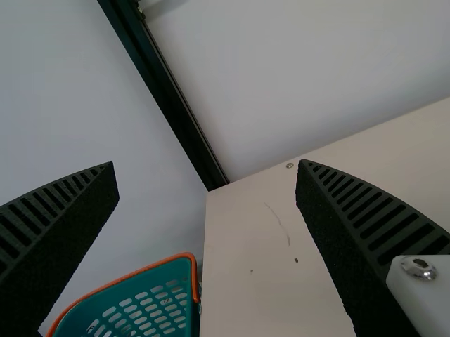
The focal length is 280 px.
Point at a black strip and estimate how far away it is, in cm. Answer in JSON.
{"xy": [124, 17], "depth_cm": 41.6}
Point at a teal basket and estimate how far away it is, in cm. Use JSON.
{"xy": [150, 303], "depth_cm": 53.8}
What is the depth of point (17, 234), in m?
0.077
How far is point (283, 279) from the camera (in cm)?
32.4
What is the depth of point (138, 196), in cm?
61.1
